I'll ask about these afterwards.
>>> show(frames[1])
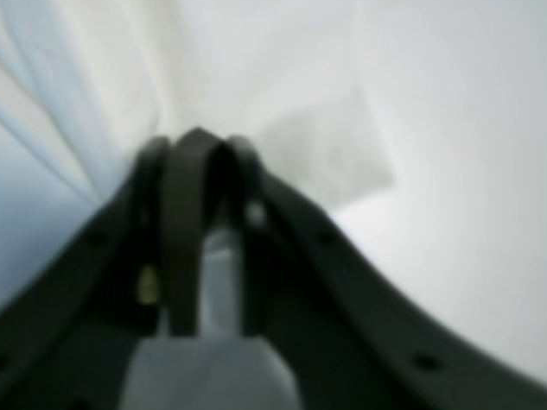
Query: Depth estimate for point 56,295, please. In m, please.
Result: 0.067 m
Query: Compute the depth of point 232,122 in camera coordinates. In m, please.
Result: 0.135 m
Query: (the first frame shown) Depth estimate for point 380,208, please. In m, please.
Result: 0.144 m
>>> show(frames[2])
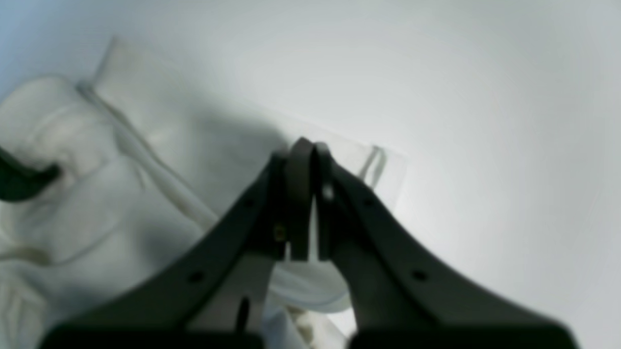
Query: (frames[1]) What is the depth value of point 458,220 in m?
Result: 0.145 m
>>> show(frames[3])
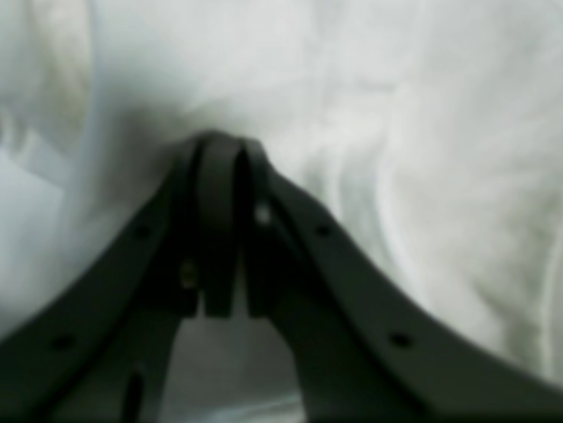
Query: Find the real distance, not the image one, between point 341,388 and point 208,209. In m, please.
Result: 0.042 m
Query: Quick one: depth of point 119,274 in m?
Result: 0.070 m
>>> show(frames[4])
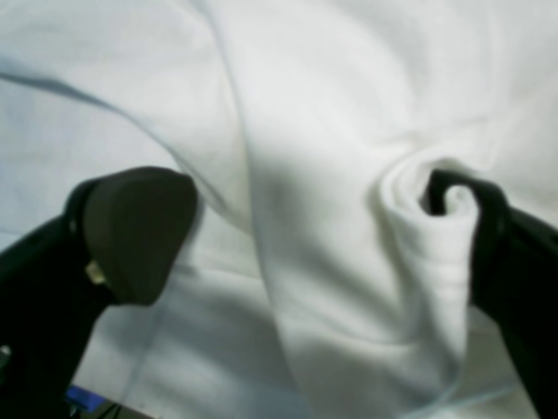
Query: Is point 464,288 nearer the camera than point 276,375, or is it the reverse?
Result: point 464,288
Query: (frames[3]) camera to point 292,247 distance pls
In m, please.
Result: 0.085 m
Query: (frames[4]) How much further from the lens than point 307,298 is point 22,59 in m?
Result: 0.025 m
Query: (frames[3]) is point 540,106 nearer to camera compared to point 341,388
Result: no
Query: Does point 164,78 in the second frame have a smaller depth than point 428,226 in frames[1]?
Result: no
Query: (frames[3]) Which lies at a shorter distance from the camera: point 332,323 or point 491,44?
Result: point 332,323
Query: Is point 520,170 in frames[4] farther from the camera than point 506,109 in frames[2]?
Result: no
